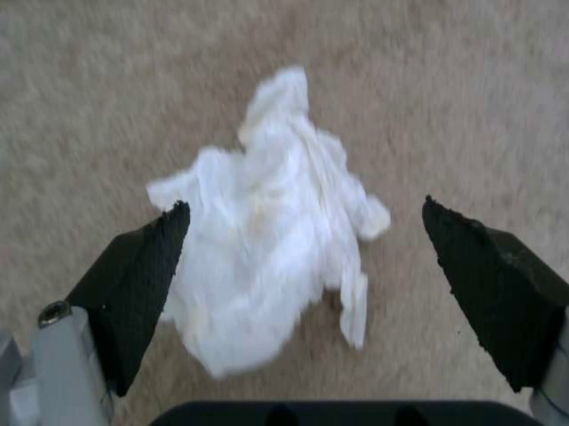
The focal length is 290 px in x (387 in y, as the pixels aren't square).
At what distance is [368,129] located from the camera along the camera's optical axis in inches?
6.73

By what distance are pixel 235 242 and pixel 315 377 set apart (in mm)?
60

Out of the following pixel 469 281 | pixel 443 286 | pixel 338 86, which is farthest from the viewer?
pixel 338 86

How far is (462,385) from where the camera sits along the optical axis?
13.9 cm

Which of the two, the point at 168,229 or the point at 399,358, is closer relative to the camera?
the point at 168,229

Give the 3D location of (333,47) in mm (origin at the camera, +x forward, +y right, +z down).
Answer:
(185, 31, -79)

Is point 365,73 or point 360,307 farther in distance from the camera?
point 365,73

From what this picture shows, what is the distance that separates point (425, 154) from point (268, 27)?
0.373 ft

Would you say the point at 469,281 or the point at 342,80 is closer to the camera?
the point at 469,281

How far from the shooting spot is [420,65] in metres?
0.187

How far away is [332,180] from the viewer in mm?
137

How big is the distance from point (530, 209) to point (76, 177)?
0.828ft

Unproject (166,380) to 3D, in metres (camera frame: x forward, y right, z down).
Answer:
(0.129, -0.054, 0.058)

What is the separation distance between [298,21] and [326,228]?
115 mm

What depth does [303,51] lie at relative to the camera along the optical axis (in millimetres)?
182

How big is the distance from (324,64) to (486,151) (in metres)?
0.106

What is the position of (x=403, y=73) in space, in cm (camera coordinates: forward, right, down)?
(18.4, 7.6, -6.6)

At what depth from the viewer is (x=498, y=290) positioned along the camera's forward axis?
83 mm

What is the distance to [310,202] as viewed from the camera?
13.3 cm

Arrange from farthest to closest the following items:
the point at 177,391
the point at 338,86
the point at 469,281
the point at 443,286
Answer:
the point at 338,86, the point at 443,286, the point at 177,391, the point at 469,281

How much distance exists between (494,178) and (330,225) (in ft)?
0.366

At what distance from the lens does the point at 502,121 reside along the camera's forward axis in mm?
181

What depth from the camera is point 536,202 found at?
16.8 cm
